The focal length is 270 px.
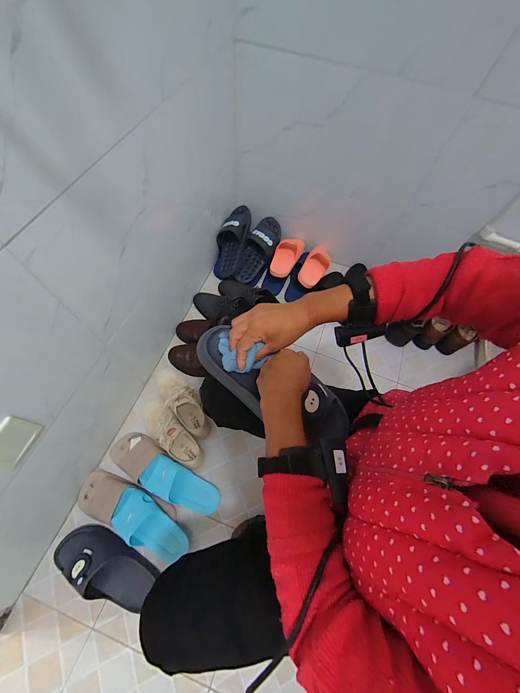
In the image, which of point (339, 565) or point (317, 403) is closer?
point (339, 565)

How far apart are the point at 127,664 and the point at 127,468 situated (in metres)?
0.428

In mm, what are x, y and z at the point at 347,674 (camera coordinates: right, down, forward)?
(59, 225, 178)

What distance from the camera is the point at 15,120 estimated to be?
32.3cm

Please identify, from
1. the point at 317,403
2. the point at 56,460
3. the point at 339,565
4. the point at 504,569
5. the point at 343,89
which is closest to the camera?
the point at 504,569

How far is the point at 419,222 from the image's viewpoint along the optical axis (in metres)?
1.003

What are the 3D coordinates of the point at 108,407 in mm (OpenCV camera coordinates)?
(-461, 188, 800)

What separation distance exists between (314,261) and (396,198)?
0.348 meters

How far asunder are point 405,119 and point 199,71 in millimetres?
614

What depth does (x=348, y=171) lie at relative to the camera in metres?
1.008

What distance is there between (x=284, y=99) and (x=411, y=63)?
325mm

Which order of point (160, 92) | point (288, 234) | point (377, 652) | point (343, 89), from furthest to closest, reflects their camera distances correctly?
point (288, 234)
point (160, 92)
point (343, 89)
point (377, 652)

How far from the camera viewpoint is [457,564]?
0.487 feet

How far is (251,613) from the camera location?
39.6 centimetres

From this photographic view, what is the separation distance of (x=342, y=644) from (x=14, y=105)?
622 mm

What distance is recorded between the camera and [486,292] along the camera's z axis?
300 millimetres

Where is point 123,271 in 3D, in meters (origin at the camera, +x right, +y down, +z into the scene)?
(-0.468, -0.253, 0.915)

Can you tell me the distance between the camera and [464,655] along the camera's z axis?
132 mm

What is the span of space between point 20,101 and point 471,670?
0.622 metres

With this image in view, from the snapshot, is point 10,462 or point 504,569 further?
point 10,462

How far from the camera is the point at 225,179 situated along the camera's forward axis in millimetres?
1054

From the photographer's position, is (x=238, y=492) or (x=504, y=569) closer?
(x=504, y=569)

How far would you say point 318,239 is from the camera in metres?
1.177
